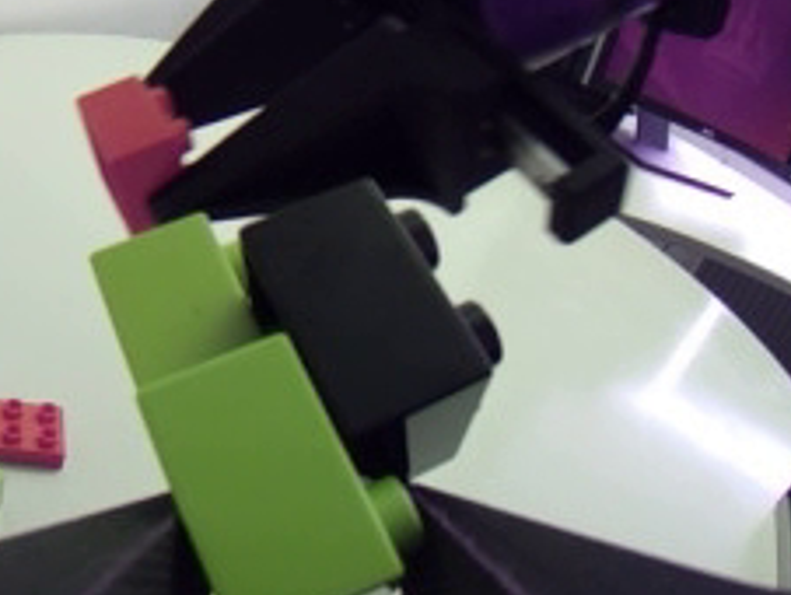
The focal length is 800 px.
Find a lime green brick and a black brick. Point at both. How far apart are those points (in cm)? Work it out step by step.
Lime green brick: at (246, 449), depth ≈ 8.9 cm
Black brick: at (365, 320), depth ≈ 9.9 cm
Offset in the image plane ≈ 2.0 cm
Depth offset = 9.9 - 8.9 = 1.0 cm
Total distance = √(offset in the image plane² + depth offset²) = √(2.0² + 1.0²) = 2.2 cm
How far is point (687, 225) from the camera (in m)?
1.134
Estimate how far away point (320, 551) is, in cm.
8.4
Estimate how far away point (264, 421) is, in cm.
9.1
